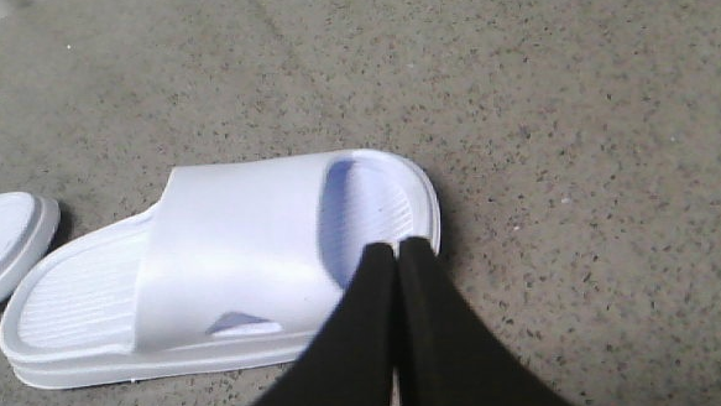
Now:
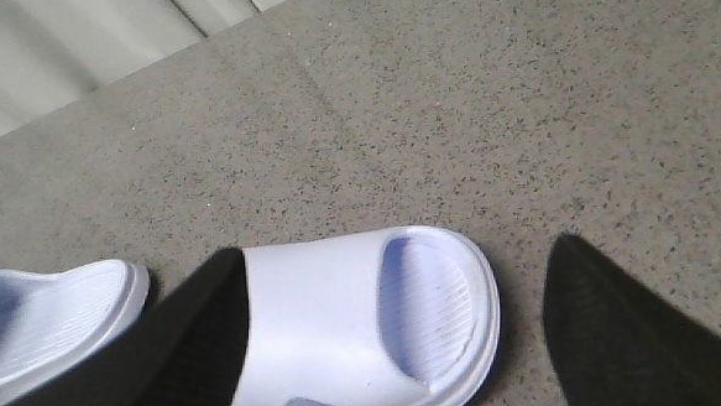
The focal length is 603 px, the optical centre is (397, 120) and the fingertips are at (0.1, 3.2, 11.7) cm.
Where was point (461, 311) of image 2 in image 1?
[402, 231]
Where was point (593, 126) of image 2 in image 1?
[544, 58]
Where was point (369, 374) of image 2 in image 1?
[307, 290]
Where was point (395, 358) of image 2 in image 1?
[334, 275]
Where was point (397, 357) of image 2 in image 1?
[336, 274]
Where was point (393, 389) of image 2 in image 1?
[331, 304]
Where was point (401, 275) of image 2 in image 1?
[344, 197]
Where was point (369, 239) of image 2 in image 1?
[313, 161]
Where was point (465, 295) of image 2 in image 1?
[407, 216]
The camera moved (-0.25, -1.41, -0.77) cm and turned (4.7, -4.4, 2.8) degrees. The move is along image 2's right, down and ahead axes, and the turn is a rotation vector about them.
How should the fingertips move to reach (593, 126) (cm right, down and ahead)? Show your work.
Match in image 1: (544, 58)
Lens distortion: small
With the camera's turn undone = (544, 58) rotated by (-4.7, 4.4, -2.8) degrees = (591, 99)
Shift in y = 99 − 126 = -27 px
Pixels from centre = 99 − 120 = -21 px
Depth = (focal length × move down − pixels from centre × move ahead) ÷ shift = (603 × (-1.41) − (-21) × (-0.77)) ÷ (-27) = (-850.23 − 16.17) ÷ (-27) = -866.4 ÷ (-27) = 32.1 cm
Right of the camera = (x − centre x) × depth ÷ focal length = (593 − 397) × 32.1 ÷ 603 = 10.4 cm
Down from the camera = (y − centre y) × depth ÷ focal length = (126 − 120) × 32.1 ÷ 603 = 0.3 cm
From the fingertips = (right, down, depth) − fingertips = (10.4, 0.3, 32.1) − (0.1, 3.2, 11.7) = (10.3, -2.9, 20.4) cm
Between the fingers? no
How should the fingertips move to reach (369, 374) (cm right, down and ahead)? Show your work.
Match in image 1: (307, 290)
Lens distortion: small, but the parallax is too slight for a reliable depth
Estimated depth ≈ 24.6 cm
Right of the camera ≈ -1.2 cm
Down from the camera ≈ 10.2 cm
From the fingertips = (right, down, depth) − fingertips = (-1.2, 10.2, 24.6) − (0.1, 3.2, 11.7) = (-1.3, 7.0, 12.9) cm
Between the fingers? no
